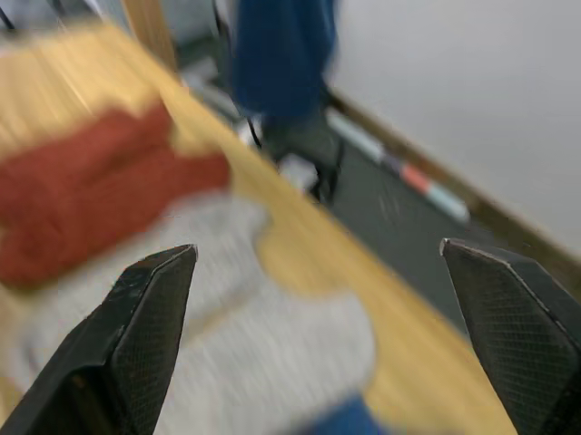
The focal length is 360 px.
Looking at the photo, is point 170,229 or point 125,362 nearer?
point 125,362

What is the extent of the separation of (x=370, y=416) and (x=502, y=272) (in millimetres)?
170

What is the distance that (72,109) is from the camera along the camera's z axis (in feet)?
1.254

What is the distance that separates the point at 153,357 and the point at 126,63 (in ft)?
1.548

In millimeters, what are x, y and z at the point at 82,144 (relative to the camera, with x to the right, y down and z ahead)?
(-199, -68, 335)

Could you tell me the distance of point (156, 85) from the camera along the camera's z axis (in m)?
0.411

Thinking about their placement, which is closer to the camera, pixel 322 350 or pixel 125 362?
pixel 125 362

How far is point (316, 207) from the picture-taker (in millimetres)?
306

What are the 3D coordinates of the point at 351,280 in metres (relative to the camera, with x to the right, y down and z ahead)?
(0.045, 0.048, 0.265)

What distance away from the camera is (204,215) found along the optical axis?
0.288 m

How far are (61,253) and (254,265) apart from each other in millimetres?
139

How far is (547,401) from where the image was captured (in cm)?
6.3

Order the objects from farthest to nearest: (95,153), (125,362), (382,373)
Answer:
1. (95,153)
2. (382,373)
3. (125,362)

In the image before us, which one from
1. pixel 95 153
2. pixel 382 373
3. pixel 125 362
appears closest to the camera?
pixel 125 362

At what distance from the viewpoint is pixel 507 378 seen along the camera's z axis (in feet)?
0.243

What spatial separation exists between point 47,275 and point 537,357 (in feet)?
0.942

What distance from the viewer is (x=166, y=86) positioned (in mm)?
409

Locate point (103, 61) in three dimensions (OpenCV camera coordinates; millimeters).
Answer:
(-241, -199, 451)

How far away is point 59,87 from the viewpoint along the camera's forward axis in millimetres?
411

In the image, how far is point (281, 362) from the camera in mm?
222

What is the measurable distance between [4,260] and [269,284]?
19.0cm

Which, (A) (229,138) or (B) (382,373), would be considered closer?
(B) (382,373)
